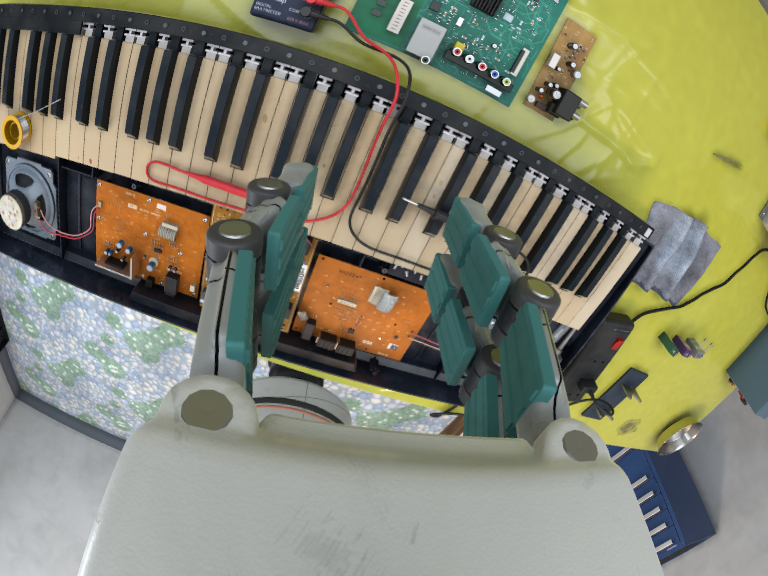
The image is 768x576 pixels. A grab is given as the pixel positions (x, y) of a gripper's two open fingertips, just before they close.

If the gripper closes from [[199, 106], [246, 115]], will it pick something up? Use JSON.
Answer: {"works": false, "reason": "blocked"}

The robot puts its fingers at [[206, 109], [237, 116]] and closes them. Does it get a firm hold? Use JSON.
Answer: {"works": true}

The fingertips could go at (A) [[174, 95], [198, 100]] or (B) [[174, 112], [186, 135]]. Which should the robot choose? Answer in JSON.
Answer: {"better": "A", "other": "finger_hits_object"}

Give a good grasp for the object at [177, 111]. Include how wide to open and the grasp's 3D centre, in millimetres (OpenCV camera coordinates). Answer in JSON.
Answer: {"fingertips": [[172, 101], [198, 105]], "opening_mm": 28, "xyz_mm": [-182, -169, 290]}

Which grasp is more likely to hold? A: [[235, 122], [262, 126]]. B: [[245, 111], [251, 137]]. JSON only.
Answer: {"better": "A", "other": "too_narrow"}

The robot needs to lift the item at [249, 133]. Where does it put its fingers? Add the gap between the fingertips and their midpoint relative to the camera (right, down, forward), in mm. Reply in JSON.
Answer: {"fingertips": [[233, 116], [266, 126]], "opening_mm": 33, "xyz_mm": [-120, -149, 306]}

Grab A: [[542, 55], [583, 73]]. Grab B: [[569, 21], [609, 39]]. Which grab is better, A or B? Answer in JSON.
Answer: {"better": "A", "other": "slips"}

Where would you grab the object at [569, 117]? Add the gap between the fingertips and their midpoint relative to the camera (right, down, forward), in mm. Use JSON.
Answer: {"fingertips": [[535, 71], [588, 113]], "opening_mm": 81, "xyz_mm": [193, -211, 345]}

